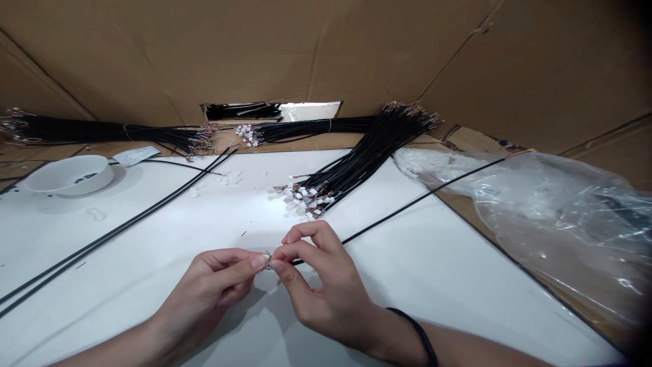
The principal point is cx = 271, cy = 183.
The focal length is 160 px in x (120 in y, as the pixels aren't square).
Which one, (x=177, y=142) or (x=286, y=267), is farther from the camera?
(x=177, y=142)

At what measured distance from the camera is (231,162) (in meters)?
0.375

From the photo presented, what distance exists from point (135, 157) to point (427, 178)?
63.2 centimetres

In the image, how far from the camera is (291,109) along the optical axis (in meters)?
0.614

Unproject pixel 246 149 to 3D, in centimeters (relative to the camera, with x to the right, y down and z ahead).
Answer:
(-6.5, -11.5, 41.4)

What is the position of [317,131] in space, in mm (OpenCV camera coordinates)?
(131, -193, 457)

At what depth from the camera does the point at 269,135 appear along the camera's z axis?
42.5 cm

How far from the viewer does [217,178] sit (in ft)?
1.097

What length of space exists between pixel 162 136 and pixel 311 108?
544mm

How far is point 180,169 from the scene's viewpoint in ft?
1.174

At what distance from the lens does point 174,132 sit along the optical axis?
1.307 ft

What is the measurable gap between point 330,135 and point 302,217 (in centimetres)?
34.3

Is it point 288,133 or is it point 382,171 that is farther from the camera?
point 288,133

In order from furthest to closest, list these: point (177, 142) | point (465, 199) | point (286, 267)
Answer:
point (177, 142), point (465, 199), point (286, 267)

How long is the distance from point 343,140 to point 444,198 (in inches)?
10.80

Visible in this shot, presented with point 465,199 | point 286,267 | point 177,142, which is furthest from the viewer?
point 177,142

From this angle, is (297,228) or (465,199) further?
(465,199)

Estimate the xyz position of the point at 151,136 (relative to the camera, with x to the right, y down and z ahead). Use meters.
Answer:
(-0.309, -0.156, 0.412)

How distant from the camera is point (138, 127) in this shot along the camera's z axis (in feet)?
1.313

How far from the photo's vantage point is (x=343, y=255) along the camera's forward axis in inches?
5.47

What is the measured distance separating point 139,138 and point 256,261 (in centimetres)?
49.6

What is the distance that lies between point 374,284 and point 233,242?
19.1cm

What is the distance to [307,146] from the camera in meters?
0.427
